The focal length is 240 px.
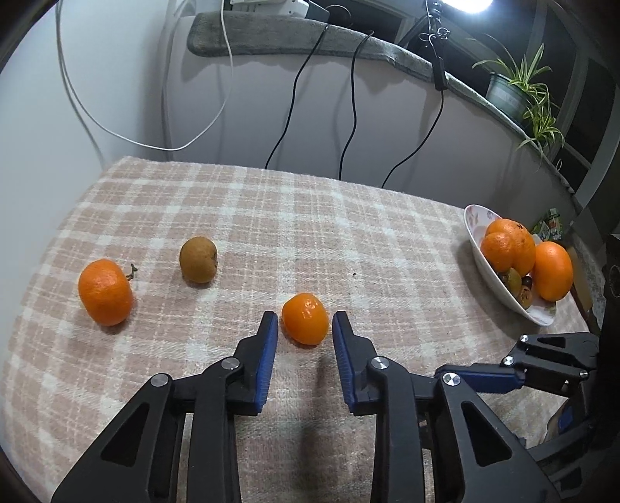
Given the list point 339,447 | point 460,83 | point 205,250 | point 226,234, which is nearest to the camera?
point 339,447

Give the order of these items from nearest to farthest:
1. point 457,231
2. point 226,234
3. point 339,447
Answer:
1. point 339,447
2. point 226,234
3. point 457,231

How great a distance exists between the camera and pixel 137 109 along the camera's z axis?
0.224 m

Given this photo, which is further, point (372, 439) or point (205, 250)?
point (205, 250)

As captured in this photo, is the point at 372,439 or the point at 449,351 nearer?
the point at 372,439

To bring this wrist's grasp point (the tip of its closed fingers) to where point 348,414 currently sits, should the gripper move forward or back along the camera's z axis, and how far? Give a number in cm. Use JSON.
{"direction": "back", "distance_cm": 2.7}

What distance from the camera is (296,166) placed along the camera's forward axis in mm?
428

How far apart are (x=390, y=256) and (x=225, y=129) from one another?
1.132 feet

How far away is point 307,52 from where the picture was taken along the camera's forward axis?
260 millimetres

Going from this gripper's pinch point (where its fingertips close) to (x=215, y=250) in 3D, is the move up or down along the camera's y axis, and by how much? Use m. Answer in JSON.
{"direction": "up", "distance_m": 0.039}

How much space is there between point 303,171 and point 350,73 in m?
0.208

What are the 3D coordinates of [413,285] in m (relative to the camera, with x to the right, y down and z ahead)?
(0.085, 0.022, 0.174)

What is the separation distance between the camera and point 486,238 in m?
0.178

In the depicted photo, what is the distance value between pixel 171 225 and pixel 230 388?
137mm

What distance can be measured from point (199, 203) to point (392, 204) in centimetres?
19.7

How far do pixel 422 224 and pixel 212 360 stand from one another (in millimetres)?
235

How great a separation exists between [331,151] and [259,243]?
31.5 centimetres

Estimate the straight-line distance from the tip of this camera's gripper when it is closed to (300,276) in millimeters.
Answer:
35

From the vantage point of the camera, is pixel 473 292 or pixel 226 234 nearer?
pixel 226 234

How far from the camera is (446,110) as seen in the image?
1.090 ft

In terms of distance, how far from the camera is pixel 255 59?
0.865 ft

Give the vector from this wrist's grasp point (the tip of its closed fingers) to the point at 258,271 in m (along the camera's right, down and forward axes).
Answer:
(-0.030, -0.026, 0.022)

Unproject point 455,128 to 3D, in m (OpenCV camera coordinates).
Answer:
(0.306, -0.263, 0.361)

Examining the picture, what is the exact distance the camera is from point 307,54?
0.264 m

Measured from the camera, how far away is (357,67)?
0.285 metres

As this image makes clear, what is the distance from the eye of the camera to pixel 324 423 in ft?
0.323

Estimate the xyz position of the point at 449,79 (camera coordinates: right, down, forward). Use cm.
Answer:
(25.6, -31.8, 27.4)
